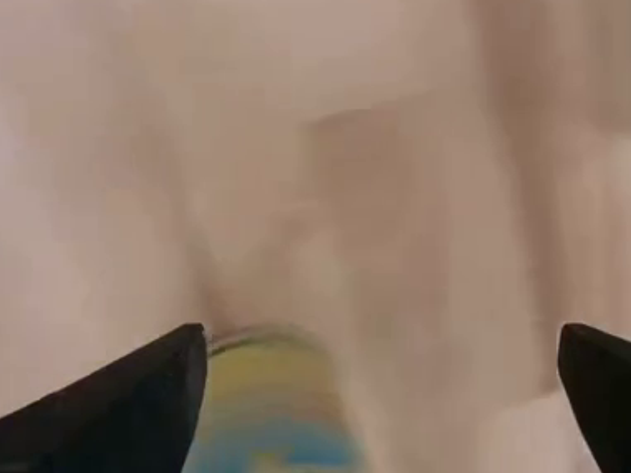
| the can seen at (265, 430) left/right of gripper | left |
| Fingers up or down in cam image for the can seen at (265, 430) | down |
